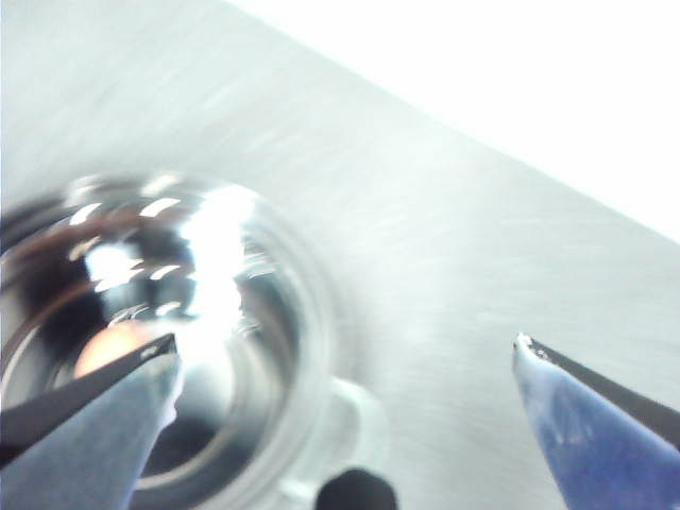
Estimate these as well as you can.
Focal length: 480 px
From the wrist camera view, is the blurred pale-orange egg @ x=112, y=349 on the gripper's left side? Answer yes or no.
yes
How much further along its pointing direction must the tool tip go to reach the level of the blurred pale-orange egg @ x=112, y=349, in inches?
5.9 inches
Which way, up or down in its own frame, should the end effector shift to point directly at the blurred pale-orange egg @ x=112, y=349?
down
